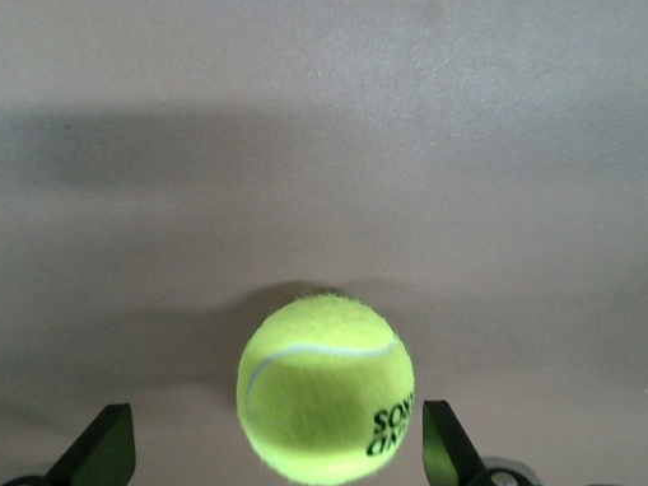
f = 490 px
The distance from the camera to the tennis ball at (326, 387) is 15.1 cm.
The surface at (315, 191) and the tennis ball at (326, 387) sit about 7.9 cm from each other.
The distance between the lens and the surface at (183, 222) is 19.6 cm.
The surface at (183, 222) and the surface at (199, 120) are 4.1 cm apart.
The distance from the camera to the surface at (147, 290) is 20.1 cm.
